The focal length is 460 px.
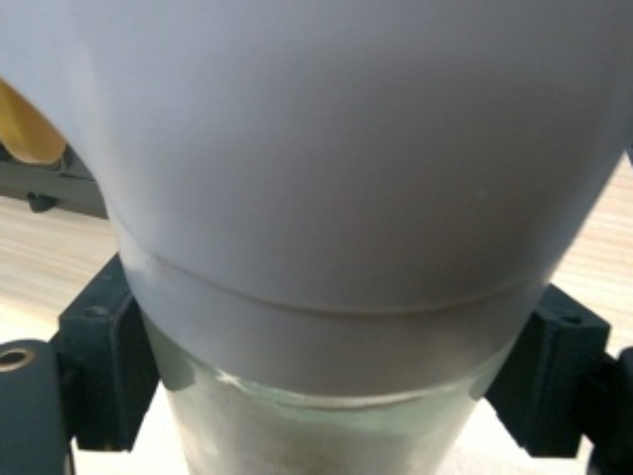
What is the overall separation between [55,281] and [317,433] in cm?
23.7

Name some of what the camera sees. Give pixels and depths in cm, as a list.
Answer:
- cap (330, 176): 4.1 cm

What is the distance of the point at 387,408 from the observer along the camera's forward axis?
6.7 cm

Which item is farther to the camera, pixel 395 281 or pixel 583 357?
pixel 583 357

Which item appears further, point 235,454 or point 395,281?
point 235,454

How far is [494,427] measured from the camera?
7.87 inches

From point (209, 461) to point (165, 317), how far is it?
0.123 ft

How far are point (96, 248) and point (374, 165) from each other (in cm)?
27.5

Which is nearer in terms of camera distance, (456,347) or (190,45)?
(190,45)

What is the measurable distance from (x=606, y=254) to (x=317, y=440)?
10.67 inches

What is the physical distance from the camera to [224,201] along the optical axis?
4.4 cm

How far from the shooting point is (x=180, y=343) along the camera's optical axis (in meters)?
0.065

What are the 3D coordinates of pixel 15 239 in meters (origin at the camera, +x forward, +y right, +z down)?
(0.274, -0.192, 0.001)

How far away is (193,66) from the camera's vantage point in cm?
3.7

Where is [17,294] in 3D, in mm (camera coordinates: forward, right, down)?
(243, -169, 32)

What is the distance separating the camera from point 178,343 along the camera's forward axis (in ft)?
0.213

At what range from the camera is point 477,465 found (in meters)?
0.188

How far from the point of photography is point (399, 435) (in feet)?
0.239
